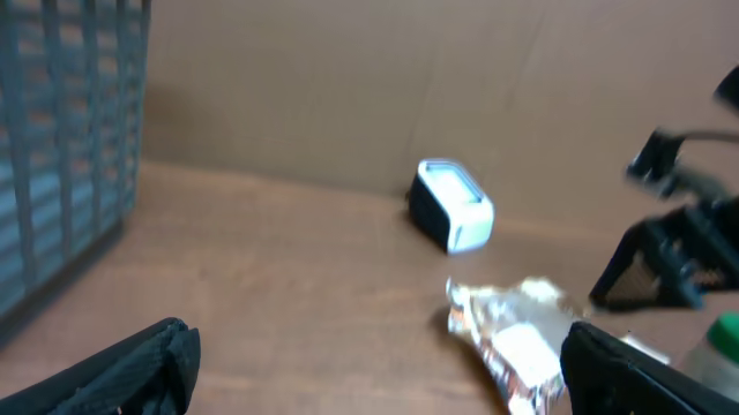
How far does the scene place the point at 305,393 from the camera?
28.6cm

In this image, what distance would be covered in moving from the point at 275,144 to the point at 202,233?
0.684 ft

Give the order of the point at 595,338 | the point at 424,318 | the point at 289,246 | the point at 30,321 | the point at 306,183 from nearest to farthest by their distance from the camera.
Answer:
the point at 595,338
the point at 30,321
the point at 424,318
the point at 289,246
the point at 306,183

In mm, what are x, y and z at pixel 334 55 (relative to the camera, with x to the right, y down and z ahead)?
(-53, -223, 545)

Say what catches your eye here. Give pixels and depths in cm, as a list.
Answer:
- plain cardboard wall (345, 80): 56.3 cm

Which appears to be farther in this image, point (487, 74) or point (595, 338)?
point (487, 74)

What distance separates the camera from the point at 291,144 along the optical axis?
60.3 centimetres

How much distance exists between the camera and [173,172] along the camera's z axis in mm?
575

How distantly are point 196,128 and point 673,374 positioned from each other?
62.2 centimetres

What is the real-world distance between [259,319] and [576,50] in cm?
59.1

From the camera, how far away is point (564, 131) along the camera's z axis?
0.636 metres

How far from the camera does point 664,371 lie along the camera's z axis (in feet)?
0.221

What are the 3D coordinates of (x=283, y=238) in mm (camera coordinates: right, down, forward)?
(-109, 37, 472)

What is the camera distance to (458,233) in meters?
0.506

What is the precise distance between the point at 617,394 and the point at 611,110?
68.5 cm

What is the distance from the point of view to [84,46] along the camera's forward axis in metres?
0.262

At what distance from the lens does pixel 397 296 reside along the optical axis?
1.360 feet

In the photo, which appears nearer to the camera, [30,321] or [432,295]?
[30,321]
